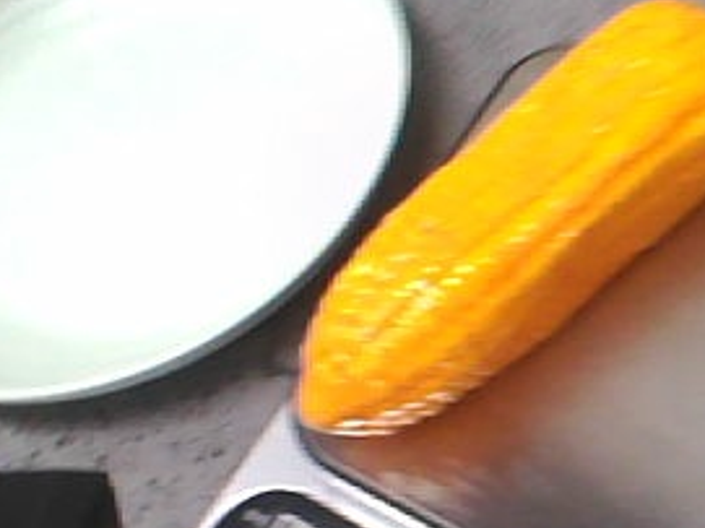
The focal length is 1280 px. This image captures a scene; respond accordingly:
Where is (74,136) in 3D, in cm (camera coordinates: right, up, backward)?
(-9.2, 4.2, -42.7)

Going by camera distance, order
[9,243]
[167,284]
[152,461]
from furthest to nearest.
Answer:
[9,243] → [167,284] → [152,461]

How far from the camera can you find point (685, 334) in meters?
0.296

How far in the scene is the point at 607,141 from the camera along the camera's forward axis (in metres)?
0.282

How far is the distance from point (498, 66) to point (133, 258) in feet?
0.420

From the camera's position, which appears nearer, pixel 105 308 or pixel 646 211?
pixel 646 211

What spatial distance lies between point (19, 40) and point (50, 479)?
1.218 feet

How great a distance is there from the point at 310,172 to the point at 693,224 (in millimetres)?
122

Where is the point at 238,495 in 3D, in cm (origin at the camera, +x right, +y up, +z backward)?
(-2.8, -5.6, -31.9)

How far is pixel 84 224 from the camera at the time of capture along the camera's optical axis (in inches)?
15.86

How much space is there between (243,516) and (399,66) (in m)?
0.138

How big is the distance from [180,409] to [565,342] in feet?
0.380

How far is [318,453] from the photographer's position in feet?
0.996

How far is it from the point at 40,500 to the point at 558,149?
19.7cm

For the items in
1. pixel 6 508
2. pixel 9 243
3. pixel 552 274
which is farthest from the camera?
pixel 9 243

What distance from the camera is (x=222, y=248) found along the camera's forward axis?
14.96 inches

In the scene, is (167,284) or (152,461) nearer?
(152,461)

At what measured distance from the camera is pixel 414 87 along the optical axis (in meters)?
0.406

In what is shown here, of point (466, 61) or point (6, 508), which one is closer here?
point (6, 508)

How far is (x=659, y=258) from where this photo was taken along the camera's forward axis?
30.9 cm

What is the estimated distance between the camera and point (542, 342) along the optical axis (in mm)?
304

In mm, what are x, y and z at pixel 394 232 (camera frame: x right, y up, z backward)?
(9, 7, -288)

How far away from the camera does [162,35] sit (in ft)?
1.450
